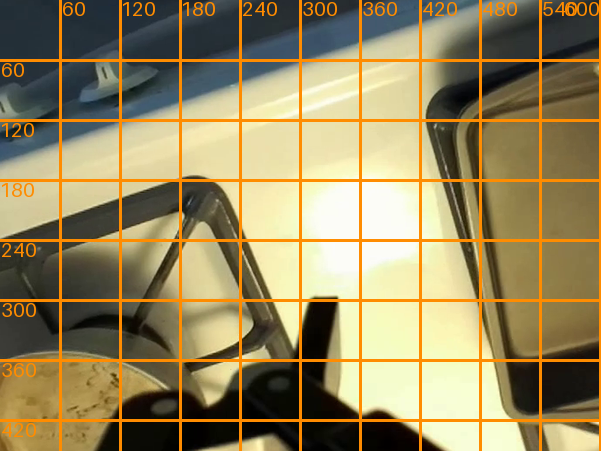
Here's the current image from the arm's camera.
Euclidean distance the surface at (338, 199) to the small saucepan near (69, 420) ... 235 mm
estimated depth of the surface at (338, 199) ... 435 mm
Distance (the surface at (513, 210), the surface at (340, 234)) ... 119 mm
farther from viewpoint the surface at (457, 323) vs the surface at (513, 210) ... The surface at (457, 323)
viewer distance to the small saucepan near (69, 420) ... 456 mm
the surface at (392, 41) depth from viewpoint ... 403 mm
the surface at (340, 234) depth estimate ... 443 mm
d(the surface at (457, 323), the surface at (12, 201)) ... 311 mm
